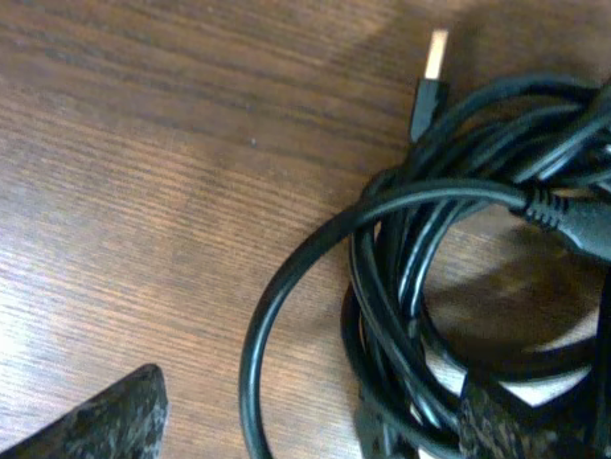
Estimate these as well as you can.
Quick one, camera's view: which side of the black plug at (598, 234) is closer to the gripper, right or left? Left
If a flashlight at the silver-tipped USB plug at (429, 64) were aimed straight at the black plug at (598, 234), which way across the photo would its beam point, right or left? Right
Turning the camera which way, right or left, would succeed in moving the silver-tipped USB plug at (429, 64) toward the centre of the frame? Right
